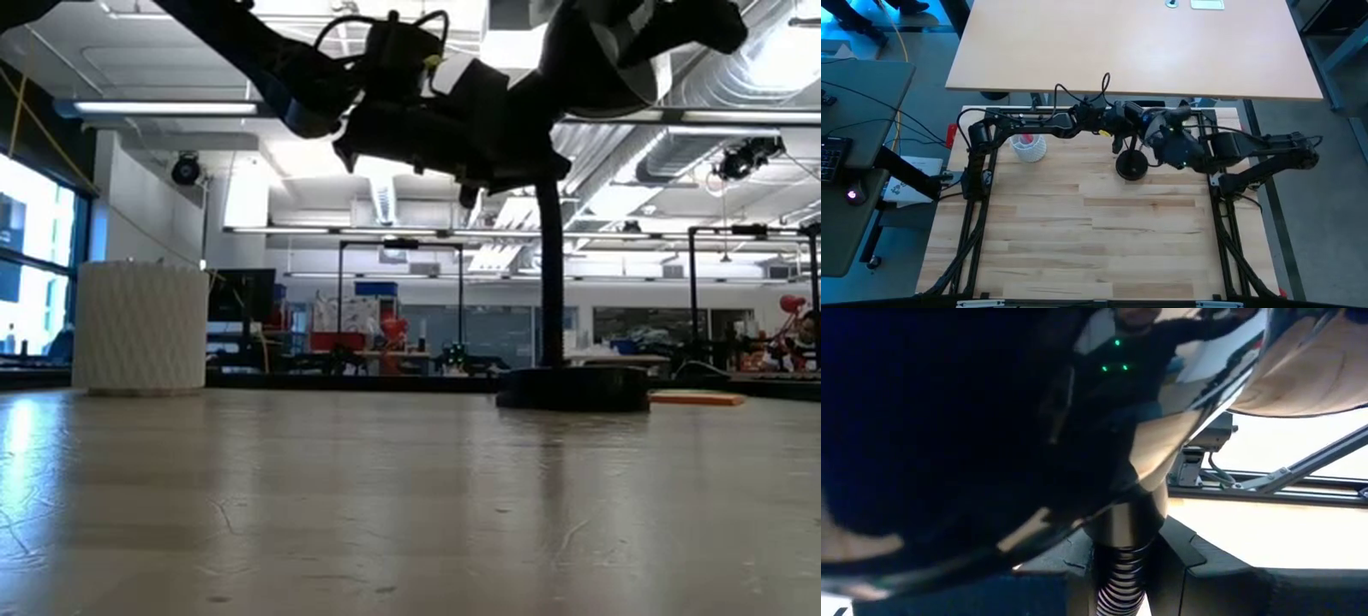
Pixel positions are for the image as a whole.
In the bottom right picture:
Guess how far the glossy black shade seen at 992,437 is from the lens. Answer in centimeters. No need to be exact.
Somewhere near 5 cm.
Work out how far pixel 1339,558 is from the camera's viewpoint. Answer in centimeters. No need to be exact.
The camera is 36 cm from pixel 1339,558.
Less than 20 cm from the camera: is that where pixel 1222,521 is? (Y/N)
N
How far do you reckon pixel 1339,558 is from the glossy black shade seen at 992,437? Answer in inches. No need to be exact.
19 in or so.
